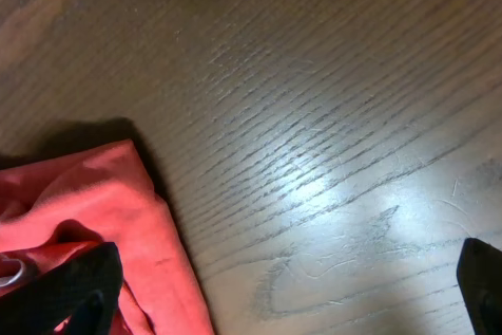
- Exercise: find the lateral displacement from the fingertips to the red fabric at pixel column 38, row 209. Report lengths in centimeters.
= 13.7 to the left
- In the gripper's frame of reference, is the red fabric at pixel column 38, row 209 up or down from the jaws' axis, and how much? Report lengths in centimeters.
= 3.9 down
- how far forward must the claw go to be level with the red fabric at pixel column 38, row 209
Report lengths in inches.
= 3.2
